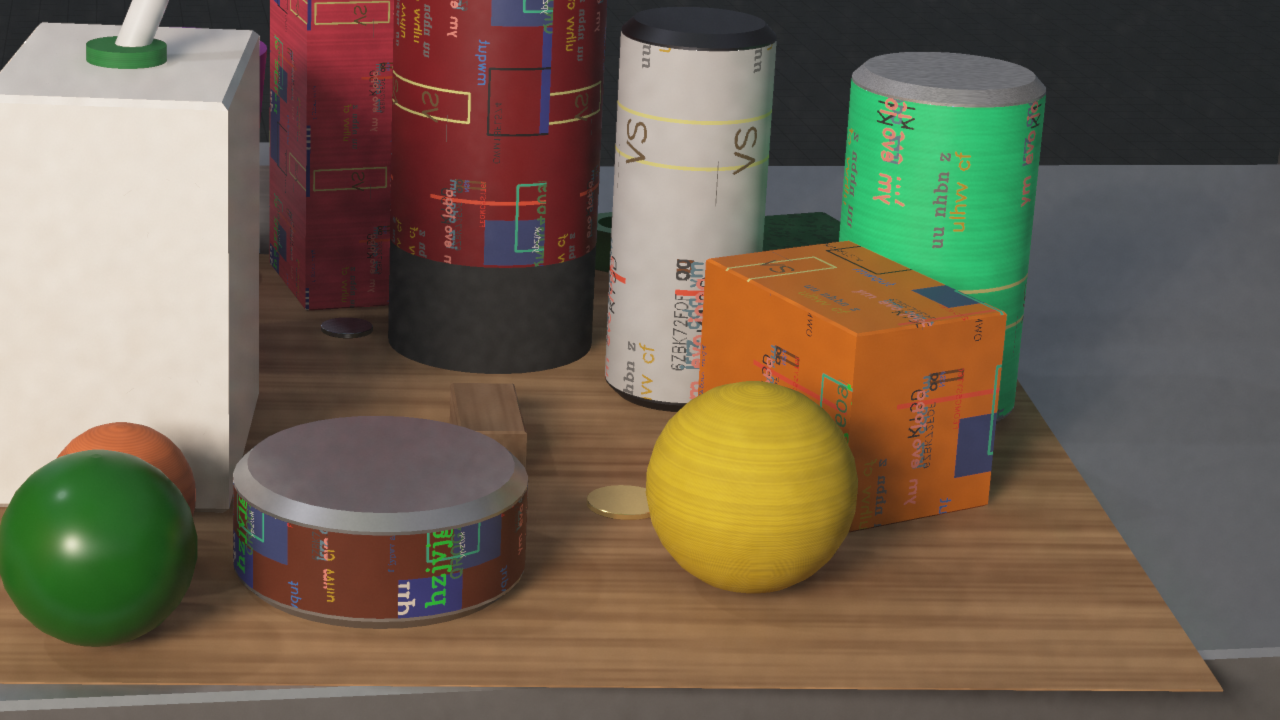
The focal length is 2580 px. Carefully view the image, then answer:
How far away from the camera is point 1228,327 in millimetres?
1026

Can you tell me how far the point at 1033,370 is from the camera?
964 millimetres

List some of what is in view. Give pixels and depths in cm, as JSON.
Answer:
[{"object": "box", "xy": [867, 366], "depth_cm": 78.7}]

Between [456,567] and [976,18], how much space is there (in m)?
4.53

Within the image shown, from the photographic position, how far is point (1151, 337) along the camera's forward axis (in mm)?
1009

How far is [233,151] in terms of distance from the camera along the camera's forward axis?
0.77m

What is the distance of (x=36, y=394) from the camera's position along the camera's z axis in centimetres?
77.8

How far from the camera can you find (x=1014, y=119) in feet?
2.81

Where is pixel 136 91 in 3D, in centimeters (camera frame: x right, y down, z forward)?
(-14.8, -7.9, 76.1)

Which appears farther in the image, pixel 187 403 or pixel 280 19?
pixel 280 19

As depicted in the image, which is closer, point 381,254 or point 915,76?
point 915,76

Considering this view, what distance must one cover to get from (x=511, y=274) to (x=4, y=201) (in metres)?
0.21

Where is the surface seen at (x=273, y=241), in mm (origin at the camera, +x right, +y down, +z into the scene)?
(-146, -47, 1031)

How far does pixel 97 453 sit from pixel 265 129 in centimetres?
336.9

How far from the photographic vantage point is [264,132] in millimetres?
3993

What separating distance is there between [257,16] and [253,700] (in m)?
4.24

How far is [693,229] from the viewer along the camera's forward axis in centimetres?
87.5
